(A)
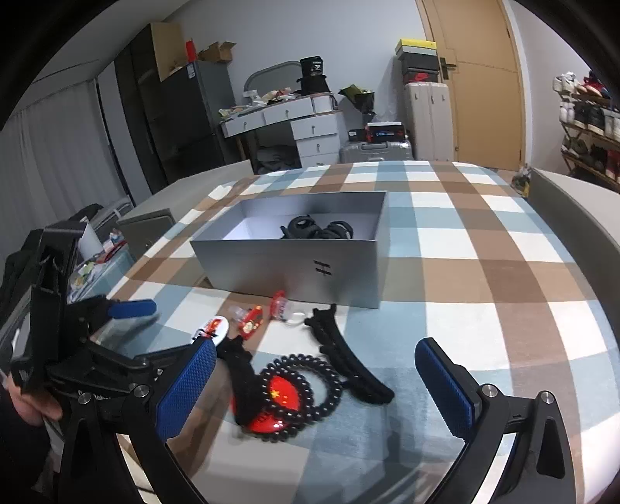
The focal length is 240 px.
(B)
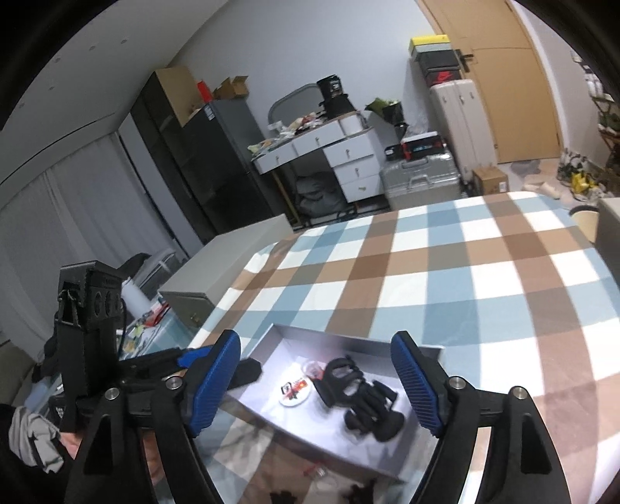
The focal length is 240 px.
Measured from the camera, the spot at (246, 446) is 20.0 cm away.
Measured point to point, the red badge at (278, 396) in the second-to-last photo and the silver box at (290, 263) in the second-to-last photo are 10.1 cm apart.
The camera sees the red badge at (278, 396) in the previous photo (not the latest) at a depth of 13.0 cm.
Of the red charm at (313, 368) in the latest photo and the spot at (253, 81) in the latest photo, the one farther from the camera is the spot at (253, 81) in the latest photo.
